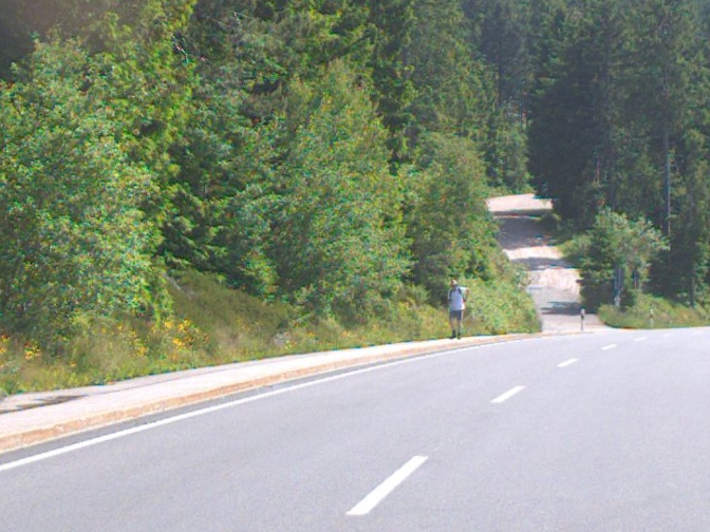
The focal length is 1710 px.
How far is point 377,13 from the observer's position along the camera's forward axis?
66248mm

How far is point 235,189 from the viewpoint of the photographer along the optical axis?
44293mm

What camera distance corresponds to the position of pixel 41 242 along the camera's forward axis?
1080 inches

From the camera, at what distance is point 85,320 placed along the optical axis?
30544 millimetres

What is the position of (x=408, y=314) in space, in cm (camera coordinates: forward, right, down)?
(5697, 178, 154)

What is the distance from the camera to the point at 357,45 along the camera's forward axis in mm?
62806

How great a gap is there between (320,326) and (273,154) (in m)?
4.69

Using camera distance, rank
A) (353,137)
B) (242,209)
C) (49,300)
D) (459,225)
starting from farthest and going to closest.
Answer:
(459,225) → (353,137) → (242,209) → (49,300)

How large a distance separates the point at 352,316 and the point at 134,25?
1879cm

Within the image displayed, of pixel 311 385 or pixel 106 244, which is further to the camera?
pixel 106 244

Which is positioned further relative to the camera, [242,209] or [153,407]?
[242,209]

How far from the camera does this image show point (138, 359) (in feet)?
95.3

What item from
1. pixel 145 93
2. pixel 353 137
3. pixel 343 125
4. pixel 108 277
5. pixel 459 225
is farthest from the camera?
pixel 459 225

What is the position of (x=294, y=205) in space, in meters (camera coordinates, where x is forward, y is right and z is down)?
(46.32, -1.64, -1.57)

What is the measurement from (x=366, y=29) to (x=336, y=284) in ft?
63.8

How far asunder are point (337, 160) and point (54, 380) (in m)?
23.5

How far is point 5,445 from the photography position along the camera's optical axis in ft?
51.6

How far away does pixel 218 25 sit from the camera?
50.1 m

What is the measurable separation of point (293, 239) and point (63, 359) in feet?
69.1

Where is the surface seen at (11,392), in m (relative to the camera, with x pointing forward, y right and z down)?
(22.24, -4.50, 1.57)

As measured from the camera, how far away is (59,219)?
86.4ft

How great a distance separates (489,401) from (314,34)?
110 feet

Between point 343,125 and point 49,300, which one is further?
point 343,125
